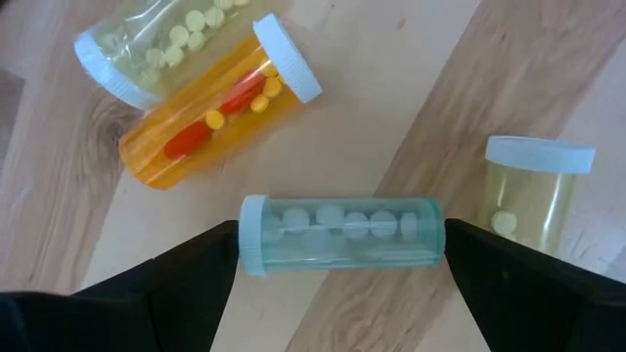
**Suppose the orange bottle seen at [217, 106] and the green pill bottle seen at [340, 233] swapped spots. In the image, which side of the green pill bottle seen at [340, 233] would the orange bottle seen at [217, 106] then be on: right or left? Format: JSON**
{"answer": "right"}

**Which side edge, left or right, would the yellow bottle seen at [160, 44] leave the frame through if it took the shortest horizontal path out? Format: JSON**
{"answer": "left"}

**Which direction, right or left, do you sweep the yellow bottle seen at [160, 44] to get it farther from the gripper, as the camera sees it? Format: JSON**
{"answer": "left"}

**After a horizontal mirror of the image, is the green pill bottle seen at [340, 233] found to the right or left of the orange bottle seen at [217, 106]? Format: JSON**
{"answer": "left"}

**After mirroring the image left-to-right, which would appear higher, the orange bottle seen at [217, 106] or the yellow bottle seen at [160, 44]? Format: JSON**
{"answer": "the yellow bottle"}

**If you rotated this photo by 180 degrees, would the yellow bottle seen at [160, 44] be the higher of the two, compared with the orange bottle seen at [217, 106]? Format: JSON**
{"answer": "no"}

